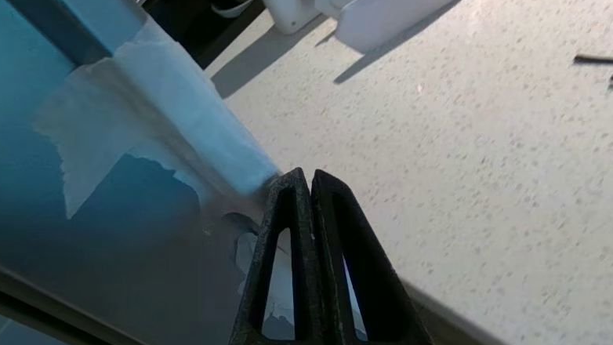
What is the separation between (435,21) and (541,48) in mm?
116

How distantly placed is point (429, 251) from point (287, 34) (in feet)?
1.202

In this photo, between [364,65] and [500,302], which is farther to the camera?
[364,65]

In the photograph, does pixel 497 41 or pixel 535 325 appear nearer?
pixel 535 325

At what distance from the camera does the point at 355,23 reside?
0.512m

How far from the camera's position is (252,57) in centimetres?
65.0

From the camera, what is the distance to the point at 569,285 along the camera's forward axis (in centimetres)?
32.4

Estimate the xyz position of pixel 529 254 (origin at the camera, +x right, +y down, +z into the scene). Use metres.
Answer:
(0.147, 0.055, 0.347)

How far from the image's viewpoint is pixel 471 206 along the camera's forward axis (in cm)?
38.7

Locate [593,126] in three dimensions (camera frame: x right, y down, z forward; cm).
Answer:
(20.6, -3.2, 38.6)

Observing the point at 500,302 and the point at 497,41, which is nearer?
the point at 500,302

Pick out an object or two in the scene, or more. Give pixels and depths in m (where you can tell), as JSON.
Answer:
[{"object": "speckled white desk", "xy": [546, 178], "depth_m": 0.375}, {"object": "white tape", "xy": [139, 117]}]

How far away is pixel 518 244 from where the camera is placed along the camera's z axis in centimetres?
35.3

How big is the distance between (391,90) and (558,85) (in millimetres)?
142

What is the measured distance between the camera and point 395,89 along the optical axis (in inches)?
19.64

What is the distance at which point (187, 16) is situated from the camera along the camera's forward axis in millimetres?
805

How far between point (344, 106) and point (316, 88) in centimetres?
5.1

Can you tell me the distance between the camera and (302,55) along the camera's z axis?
0.603 m
